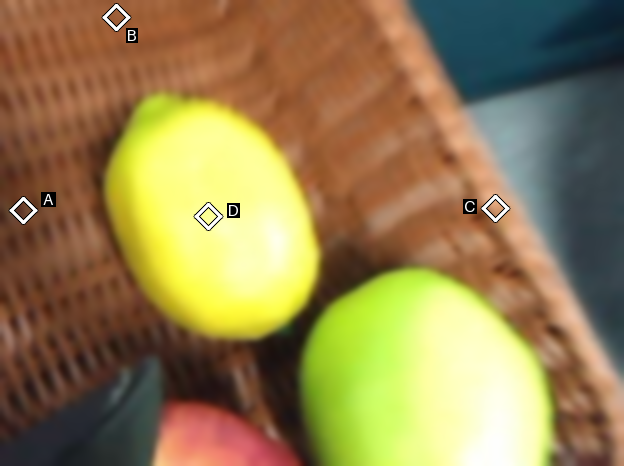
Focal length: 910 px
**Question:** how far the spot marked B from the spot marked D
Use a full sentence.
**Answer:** The spot marked D lies at a distance from the spot marked B of about 111 millimetres.

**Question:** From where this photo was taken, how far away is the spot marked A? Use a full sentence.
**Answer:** In this image, the depth of the spot marked A is roughly 297 millimetres.

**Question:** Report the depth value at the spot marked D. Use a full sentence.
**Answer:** In camera coordinates, the spot marked D has a depth of 258 millimetres.

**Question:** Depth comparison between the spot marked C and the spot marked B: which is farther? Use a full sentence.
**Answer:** Between the spot marked C and the spot marked B, the object deeper in the scene is the spot marked B.

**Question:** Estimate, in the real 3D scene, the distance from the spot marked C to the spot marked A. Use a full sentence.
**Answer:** The distance from the spot marked C to the spot marked A is 148 millimetres.

